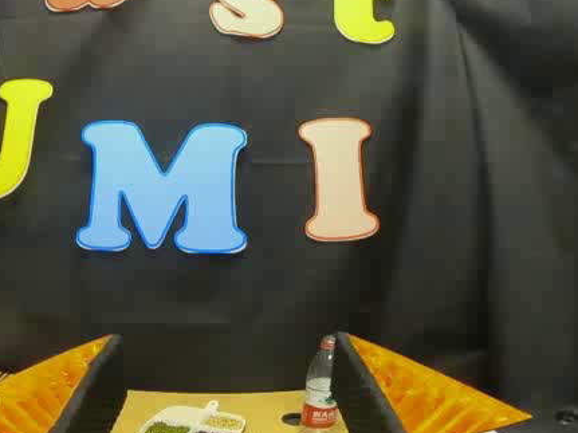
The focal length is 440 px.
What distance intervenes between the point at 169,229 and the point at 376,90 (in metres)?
0.625

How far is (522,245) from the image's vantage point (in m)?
0.788

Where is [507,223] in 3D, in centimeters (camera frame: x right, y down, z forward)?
(46.2, 2.9, 83.0)

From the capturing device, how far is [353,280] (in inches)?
38.01

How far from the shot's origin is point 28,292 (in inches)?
31.36

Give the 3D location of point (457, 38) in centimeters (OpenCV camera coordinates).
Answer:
(48.3, -53.3, 102.8)

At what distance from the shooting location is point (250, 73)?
0.960m

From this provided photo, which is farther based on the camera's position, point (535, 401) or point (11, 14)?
point (11, 14)

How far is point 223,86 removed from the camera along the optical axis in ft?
3.088

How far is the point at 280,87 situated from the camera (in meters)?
0.972

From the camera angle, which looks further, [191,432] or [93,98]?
[93,98]

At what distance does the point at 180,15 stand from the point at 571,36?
36.02 inches

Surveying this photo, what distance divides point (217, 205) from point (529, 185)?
2.176 ft

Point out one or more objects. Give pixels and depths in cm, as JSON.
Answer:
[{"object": "bottle", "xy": [319, 398], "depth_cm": 65.5}, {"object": "divided dish", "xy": [192, 430], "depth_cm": 64.5}]

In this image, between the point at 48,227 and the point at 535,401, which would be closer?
the point at 535,401

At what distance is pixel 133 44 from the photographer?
0.901 metres

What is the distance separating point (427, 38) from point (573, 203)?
0.652 meters

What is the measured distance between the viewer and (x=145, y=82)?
2.949 ft
